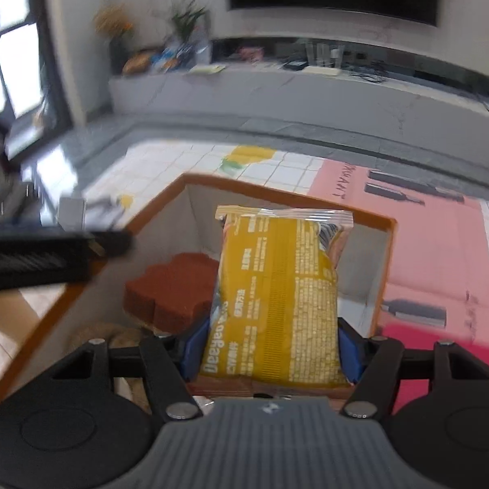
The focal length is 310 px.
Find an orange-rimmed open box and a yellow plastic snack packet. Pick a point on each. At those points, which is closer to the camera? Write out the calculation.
Orange-rimmed open box: pixel (386, 261), depth ≈ 21.2 cm
Yellow plastic snack packet: pixel (277, 297), depth ≈ 12.3 cm
Compare the depths: 12.3 < 21.2
Closer to the camera: yellow plastic snack packet
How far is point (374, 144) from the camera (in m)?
1.43
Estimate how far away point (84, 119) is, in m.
1.93
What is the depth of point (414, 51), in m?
1.26
